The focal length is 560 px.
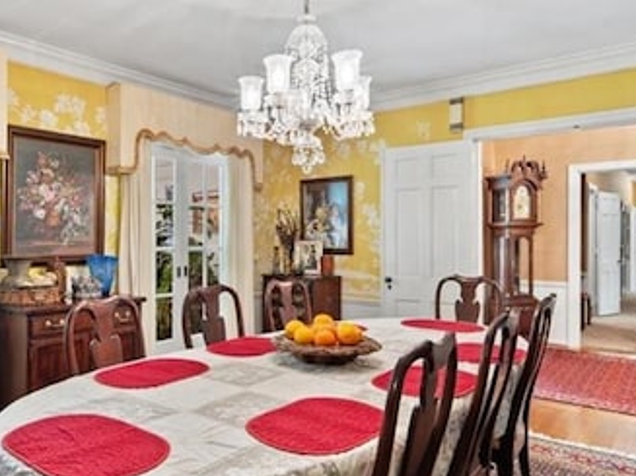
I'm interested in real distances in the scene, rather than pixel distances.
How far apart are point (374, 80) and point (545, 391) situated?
2.94 meters

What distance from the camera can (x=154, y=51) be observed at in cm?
389

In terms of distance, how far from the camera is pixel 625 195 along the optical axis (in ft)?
32.5

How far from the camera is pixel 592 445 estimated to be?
3.75m

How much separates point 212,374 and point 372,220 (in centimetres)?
354

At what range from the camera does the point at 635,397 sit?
492 centimetres

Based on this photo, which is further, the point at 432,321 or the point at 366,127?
the point at 432,321

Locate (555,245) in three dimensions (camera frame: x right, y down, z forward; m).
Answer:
(2.60, 0.11, 7.00)

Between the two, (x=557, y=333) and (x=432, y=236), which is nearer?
(x=432, y=236)

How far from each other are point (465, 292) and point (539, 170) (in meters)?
3.53

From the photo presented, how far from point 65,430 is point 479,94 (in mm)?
4327

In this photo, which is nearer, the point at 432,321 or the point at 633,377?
the point at 432,321

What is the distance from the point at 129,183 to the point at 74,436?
3.04m

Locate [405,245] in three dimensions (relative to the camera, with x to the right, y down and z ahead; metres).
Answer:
(0.72, 0.08, 5.20)

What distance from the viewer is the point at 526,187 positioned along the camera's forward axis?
21.8 feet

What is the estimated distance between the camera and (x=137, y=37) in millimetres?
3597

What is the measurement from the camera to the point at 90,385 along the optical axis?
1.82m

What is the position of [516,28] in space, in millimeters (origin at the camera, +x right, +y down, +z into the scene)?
(1187, -1301, 3862)

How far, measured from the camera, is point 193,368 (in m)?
2.12

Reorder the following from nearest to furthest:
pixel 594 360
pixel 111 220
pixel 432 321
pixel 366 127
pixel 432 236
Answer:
1. pixel 366 127
2. pixel 432 321
3. pixel 111 220
4. pixel 432 236
5. pixel 594 360

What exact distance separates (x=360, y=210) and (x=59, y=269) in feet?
9.45

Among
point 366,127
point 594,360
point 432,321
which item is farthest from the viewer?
point 594,360

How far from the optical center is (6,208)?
11.1 ft
